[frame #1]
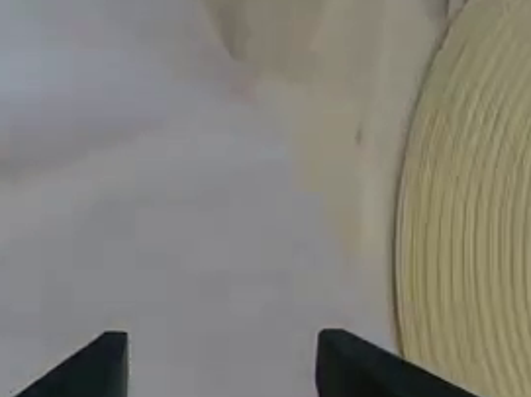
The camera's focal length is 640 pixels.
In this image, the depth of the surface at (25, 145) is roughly 19.6 cm.
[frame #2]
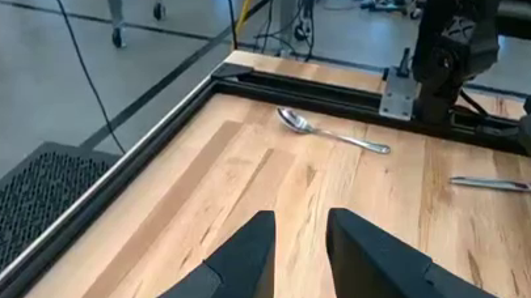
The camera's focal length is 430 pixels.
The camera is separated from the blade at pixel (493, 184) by 57.6 cm.
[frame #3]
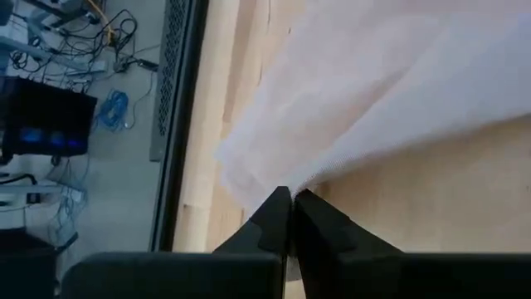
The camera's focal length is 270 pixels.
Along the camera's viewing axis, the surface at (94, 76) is 213.3 cm out.
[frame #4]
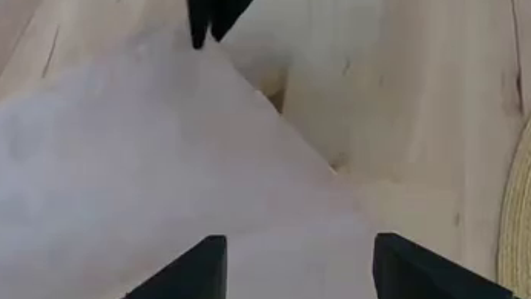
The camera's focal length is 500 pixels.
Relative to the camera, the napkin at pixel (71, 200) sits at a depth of 22.8 cm.
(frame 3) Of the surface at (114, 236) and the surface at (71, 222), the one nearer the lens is the surface at (114, 236).
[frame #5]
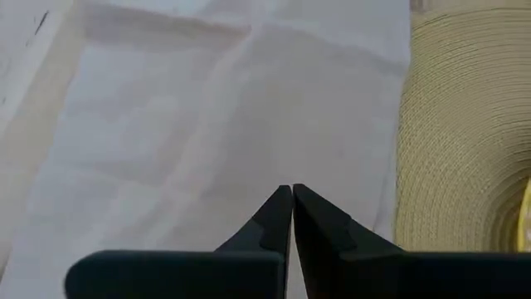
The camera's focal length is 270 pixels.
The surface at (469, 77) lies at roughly 19.4 cm from the camera.
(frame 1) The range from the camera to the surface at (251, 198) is 21.7 cm.
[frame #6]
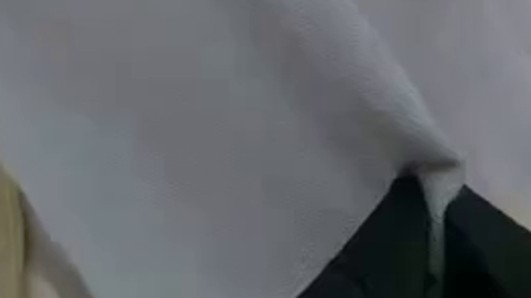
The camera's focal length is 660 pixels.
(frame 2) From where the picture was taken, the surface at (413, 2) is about 354.7 cm away.
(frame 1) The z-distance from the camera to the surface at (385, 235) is 23.1 cm.
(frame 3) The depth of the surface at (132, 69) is 186.1 cm.
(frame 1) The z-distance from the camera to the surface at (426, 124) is 24.7 cm.
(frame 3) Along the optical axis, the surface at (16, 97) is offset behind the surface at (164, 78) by 100.4 cm.
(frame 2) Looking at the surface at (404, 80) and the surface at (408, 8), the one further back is the surface at (408, 8).
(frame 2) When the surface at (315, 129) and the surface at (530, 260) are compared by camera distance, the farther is the surface at (315, 129).
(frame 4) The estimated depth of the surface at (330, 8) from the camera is 27.4 cm.
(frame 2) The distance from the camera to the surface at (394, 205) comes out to 53.9 cm.
